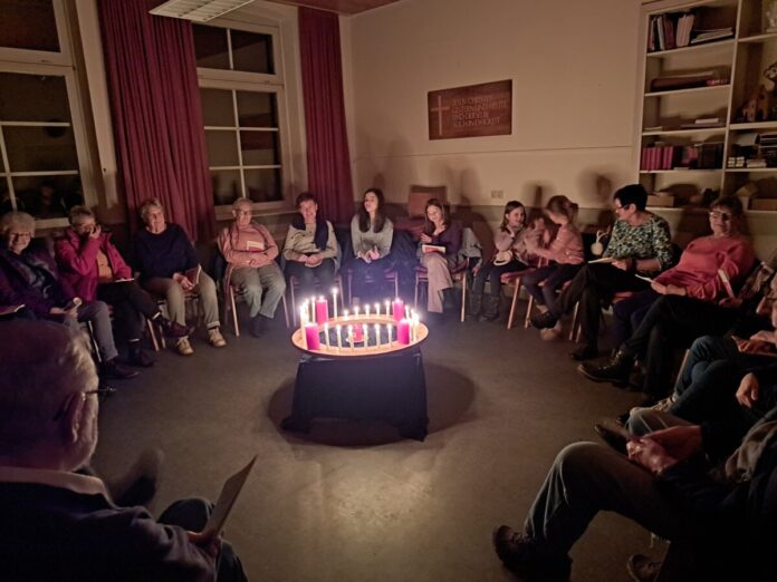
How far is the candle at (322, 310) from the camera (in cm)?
348.0
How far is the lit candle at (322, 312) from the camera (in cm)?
348.0
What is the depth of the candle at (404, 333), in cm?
301.9
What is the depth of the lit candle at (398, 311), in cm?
351.3
